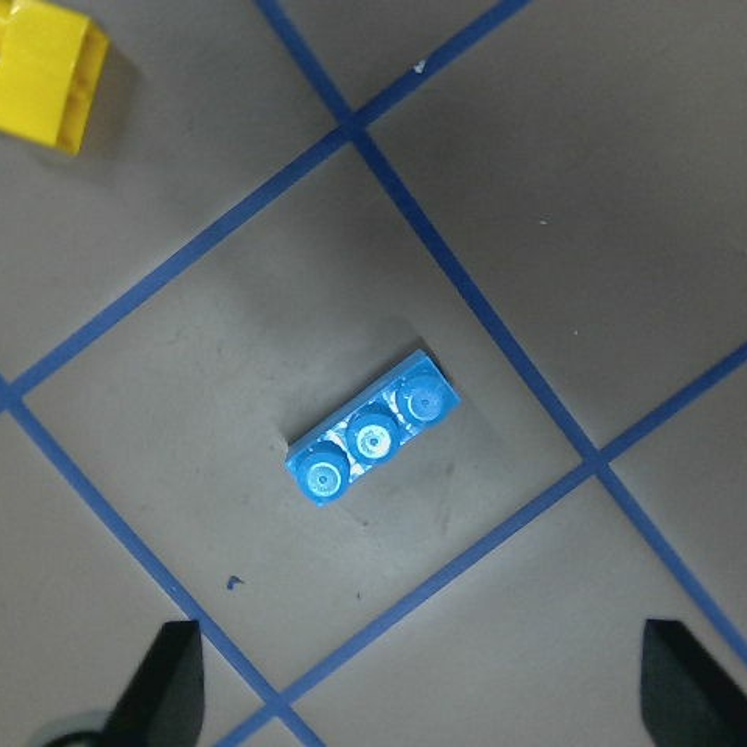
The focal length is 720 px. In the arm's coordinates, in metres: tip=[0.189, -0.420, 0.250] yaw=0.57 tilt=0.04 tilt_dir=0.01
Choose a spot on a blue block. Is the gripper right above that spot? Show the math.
Blue block: at (413, 397)
Spot straight below the gripper: (379, 429)
Error right in the image ≈ 0.018 m
Error up in the image ≈ 0.017 m
Image right, in the arm's axes = (cos(yaw), sin(yaw)) = (cos(0.57), sin(0.57)) = (0.842, 0.540)
Image up, in the arm's axes = (-sin(yaw), cos(yaw)) = (-0.540, 0.842)
Move = error right × image right + error up × image up = 0.018 × (0.842, 0.540) + 0.017 × (-0.540, 0.842) = (0.006, 0.024) m
Target = tip + move = (0.189, -0.420) + (0.006, 0.024) = (0.195, -0.396) m
Length of the move = √(0.006² + 0.024²) = 0.025 m
Lined up (within 0.02 m)? 0.025 ≥ 0.02, so no
